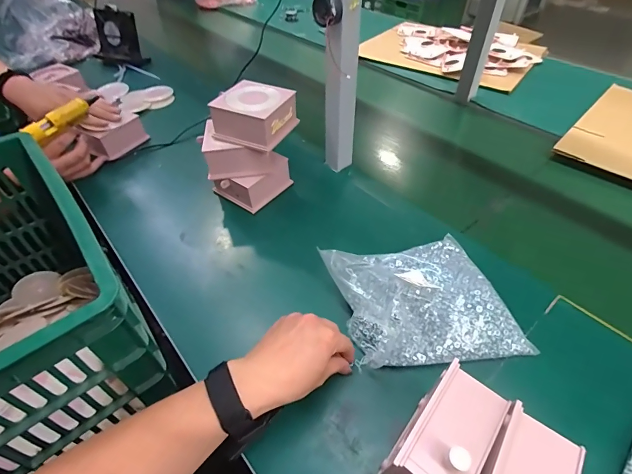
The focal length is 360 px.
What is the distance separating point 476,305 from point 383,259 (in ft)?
0.42

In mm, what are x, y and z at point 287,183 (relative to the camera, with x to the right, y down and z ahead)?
(-52, -98, 657)

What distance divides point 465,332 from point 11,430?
0.48m

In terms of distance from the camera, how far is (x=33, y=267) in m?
0.70

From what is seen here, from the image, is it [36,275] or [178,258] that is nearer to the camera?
[178,258]

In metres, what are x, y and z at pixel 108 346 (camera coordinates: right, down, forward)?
(-0.218, 0.115, 0.374)

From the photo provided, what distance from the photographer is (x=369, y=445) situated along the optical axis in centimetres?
37.9

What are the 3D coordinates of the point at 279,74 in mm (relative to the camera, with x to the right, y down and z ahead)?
(-89, -400, 875)

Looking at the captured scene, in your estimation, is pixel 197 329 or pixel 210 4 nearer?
pixel 197 329

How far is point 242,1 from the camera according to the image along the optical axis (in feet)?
4.89

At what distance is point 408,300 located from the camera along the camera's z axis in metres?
0.46

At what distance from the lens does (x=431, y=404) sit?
0.30 metres

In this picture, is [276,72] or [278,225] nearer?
[278,225]

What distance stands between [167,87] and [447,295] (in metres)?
0.90

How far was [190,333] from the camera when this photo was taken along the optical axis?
0.54m

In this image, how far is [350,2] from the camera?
49.6 centimetres

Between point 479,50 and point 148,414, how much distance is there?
91.8 centimetres

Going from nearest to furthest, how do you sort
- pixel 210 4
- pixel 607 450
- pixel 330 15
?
pixel 607 450 → pixel 330 15 → pixel 210 4

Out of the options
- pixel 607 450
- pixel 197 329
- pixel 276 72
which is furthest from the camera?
pixel 276 72

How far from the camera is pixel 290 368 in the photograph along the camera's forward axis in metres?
0.34

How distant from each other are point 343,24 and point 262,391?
495 millimetres

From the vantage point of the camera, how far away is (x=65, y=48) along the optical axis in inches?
43.46

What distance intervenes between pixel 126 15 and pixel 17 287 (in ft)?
2.62
